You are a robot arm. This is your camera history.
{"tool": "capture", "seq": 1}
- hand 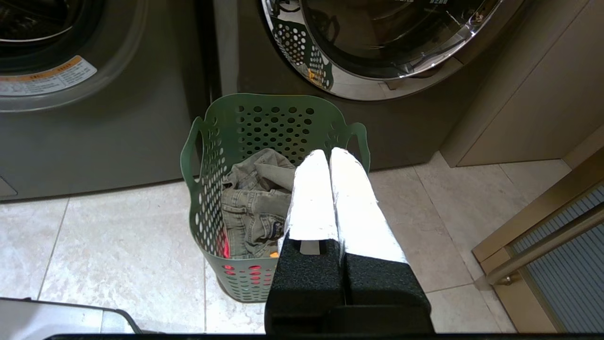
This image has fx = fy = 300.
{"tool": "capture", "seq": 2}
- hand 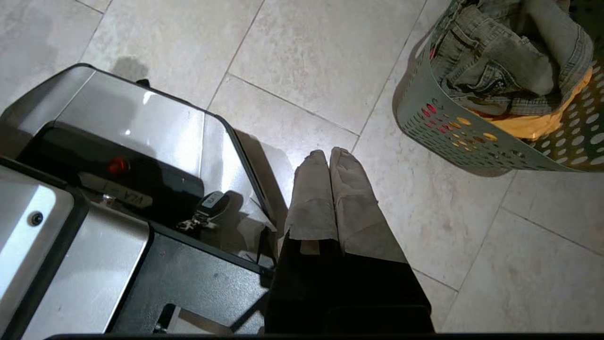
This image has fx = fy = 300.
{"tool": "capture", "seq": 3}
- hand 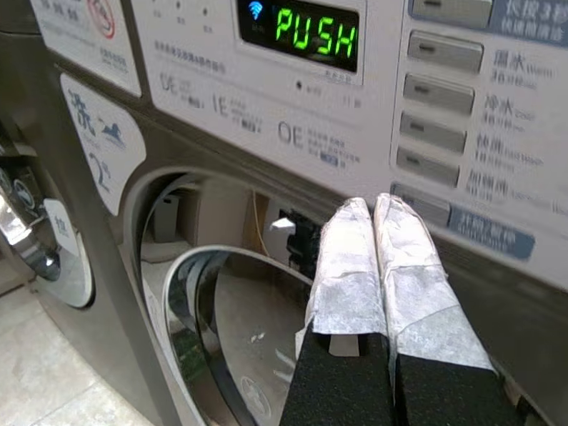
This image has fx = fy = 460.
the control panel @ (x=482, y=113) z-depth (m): 0.164
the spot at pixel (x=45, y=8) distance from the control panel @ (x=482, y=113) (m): 0.376
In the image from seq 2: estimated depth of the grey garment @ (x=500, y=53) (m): 0.493
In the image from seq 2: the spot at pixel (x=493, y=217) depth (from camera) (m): 0.644
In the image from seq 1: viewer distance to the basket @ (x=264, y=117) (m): 0.687
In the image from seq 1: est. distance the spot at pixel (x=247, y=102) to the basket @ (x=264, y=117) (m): 0.053
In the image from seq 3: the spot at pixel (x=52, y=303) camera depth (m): 1.149
